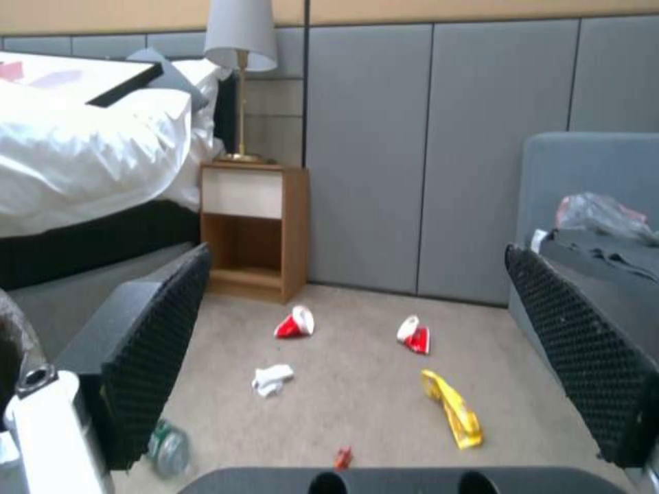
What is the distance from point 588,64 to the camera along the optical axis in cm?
129.1

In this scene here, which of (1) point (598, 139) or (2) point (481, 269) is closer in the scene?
(1) point (598, 139)

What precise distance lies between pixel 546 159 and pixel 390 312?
738 mm

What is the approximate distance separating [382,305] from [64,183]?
1.161m

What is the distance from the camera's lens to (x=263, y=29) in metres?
1.395

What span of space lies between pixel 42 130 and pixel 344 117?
3.710ft

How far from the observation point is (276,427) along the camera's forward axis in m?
0.747

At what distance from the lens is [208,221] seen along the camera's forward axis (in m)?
1.502

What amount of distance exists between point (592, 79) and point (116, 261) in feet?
5.894

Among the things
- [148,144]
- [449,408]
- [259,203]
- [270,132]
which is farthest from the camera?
[270,132]

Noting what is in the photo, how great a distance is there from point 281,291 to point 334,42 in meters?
0.891

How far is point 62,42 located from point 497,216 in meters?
2.439

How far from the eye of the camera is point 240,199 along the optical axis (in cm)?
141.6

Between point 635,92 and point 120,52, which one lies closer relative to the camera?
point 635,92

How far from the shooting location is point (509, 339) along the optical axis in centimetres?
122.2

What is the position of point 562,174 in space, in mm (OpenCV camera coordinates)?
(865, -202, 1233)

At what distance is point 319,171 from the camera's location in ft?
5.449

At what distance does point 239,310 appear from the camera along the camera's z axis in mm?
1375

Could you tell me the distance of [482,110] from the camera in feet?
4.667

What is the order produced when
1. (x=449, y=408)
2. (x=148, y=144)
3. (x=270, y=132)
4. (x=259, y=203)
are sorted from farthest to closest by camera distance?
(x=270, y=132) > (x=259, y=203) > (x=148, y=144) > (x=449, y=408)

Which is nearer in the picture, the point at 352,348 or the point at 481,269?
the point at 352,348

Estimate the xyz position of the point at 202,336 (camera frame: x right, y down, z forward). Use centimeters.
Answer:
(-43.3, 22.8, 113.3)

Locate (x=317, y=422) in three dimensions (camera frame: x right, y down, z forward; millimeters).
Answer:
(-29, 304, 768)
